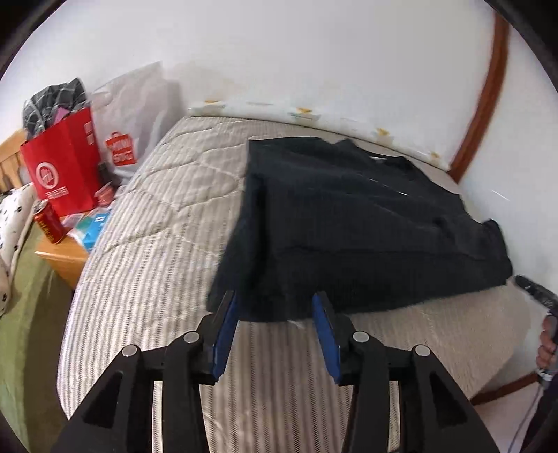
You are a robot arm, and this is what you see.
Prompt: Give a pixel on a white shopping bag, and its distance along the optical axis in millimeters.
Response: (x=120, y=153), 419 mm

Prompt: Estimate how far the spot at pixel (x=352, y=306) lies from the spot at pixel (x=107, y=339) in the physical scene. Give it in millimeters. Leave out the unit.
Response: 230

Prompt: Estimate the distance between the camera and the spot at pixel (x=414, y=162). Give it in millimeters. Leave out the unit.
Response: 530

